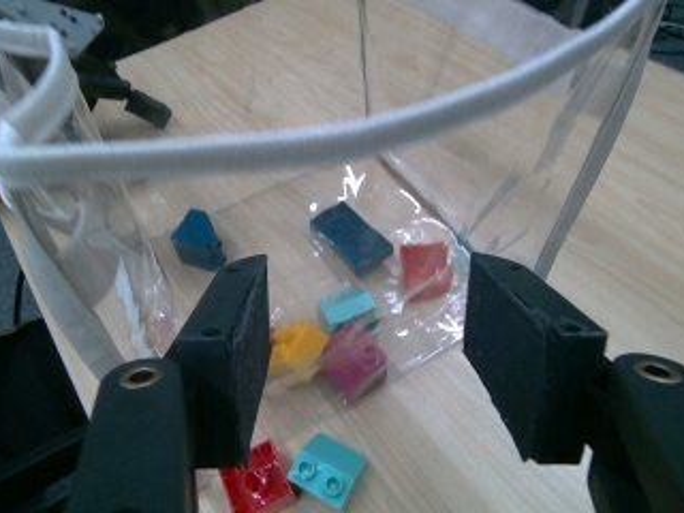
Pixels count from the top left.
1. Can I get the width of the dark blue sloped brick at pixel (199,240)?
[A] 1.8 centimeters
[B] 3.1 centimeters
[B] 3.1 centimeters
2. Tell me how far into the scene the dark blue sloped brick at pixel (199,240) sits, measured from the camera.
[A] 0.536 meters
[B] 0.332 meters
[B] 0.332 meters
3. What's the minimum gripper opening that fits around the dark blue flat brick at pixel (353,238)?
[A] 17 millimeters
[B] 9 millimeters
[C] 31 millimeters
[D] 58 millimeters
[C] 31 millimeters
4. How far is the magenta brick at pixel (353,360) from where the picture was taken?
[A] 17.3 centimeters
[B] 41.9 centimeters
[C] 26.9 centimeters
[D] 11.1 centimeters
[C] 26.9 centimeters
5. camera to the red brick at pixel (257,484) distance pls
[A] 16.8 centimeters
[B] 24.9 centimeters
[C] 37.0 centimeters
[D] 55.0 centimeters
[B] 24.9 centimeters
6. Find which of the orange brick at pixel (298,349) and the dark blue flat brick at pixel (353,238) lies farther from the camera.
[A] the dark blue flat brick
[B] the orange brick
[A] the dark blue flat brick
